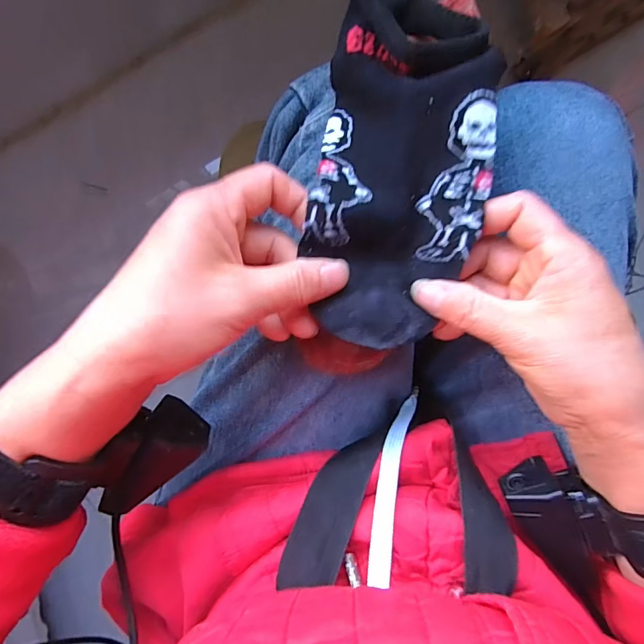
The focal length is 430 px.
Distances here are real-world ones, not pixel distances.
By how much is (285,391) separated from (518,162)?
7.71 inches

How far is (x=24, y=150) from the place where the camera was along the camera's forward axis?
65.7 centimetres

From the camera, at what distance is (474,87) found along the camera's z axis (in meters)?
0.21

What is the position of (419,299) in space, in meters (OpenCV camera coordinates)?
(0.051, -0.012, 0.226)

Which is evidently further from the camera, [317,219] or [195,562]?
[195,562]

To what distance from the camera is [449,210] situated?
21.8cm

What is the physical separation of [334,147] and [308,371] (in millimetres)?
128

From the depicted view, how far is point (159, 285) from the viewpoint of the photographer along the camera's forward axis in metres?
0.17

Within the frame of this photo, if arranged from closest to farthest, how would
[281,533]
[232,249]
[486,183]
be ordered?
[232,249] < [486,183] < [281,533]

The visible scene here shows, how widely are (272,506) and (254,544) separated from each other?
0.073 feet

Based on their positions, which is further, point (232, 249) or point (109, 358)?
point (232, 249)

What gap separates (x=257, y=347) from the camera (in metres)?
0.27

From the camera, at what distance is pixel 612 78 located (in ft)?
3.80

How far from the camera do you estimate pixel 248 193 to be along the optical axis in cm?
19.5

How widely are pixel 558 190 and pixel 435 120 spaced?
0.299 ft

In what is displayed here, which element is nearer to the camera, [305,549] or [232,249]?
[232,249]

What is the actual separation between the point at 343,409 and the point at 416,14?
0.23 meters

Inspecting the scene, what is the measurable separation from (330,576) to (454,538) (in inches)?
2.66

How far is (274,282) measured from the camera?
190 millimetres

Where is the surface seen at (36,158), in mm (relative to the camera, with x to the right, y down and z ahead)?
(-441, -253, 658)

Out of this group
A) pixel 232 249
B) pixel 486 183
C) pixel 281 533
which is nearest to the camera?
pixel 232 249

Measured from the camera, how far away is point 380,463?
0.837 ft

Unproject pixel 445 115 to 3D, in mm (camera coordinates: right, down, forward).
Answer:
(60, -101, 212)
